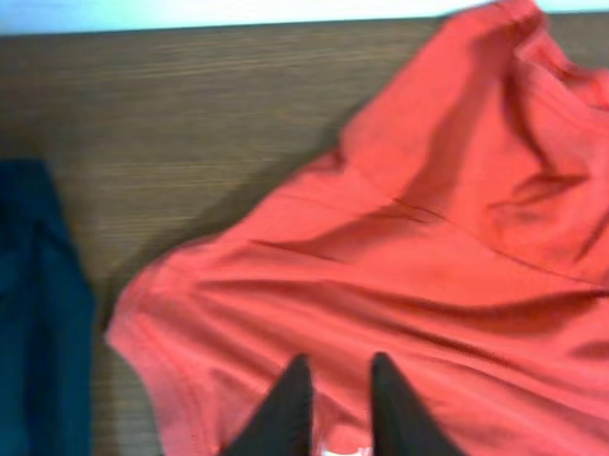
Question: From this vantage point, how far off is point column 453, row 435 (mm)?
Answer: About 224 mm from the camera.

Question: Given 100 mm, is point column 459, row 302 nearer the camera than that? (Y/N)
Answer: N

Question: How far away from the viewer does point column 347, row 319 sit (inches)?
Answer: Point column 347, row 319 sits about 9.1 in away.

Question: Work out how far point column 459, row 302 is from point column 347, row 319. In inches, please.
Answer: Straight line: 2.6 in.

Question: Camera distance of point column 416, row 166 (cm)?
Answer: Estimated at 23.8 cm.

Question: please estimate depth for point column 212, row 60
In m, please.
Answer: Looks like 0.255 m.

